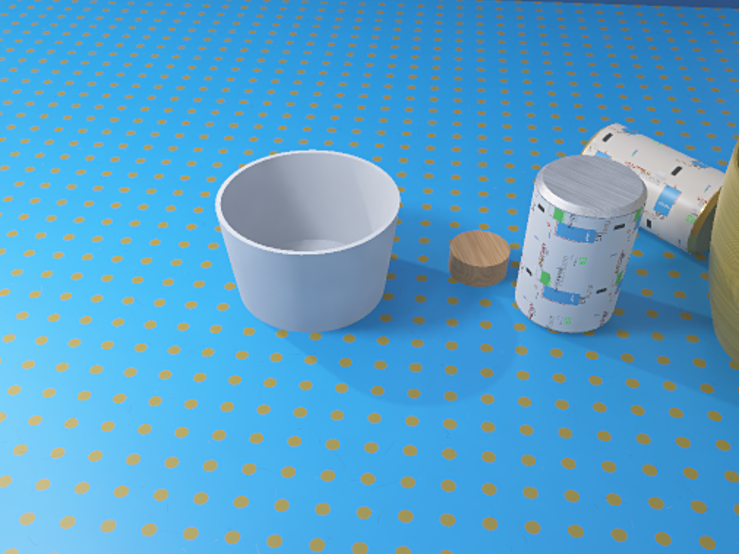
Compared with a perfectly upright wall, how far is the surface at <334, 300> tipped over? 7 degrees
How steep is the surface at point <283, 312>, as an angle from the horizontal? 83 degrees
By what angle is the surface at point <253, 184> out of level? 84 degrees
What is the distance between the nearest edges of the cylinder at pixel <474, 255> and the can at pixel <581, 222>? 1.5cm
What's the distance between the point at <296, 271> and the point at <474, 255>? 15.9cm
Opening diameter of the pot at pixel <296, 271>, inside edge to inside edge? 12.6cm
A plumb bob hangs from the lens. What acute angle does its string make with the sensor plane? 39 degrees
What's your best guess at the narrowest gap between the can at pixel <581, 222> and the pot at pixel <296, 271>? 9.2cm
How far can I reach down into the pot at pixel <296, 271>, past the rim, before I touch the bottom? 7.7cm
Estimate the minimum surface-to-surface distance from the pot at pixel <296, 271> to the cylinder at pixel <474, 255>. 5.0cm
